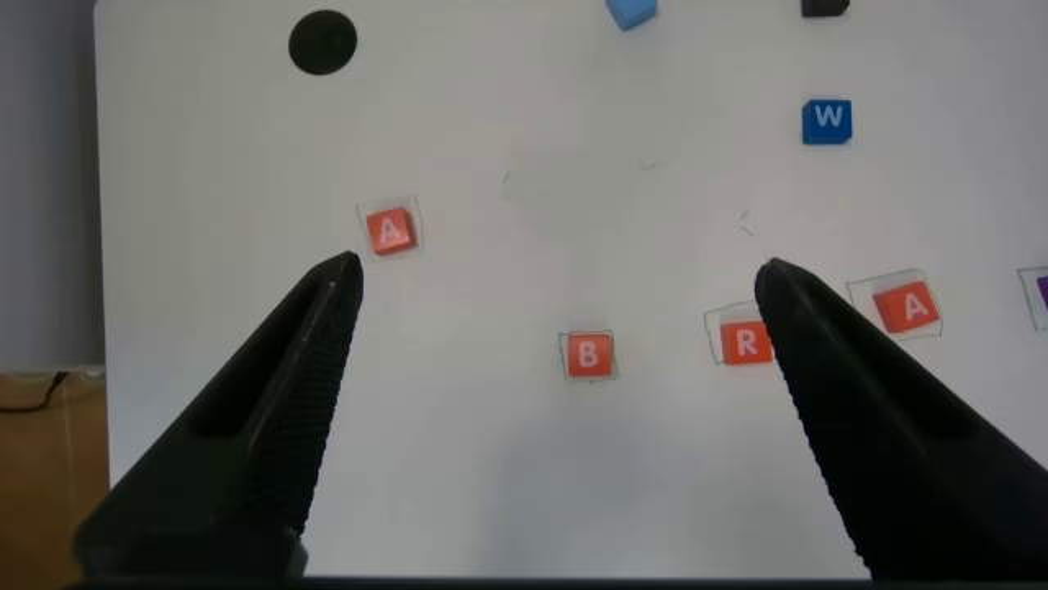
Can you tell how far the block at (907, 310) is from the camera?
It's roughly 37.0 centimetres from the lens.

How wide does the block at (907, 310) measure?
About 3.6 centimetres, judging by the image.

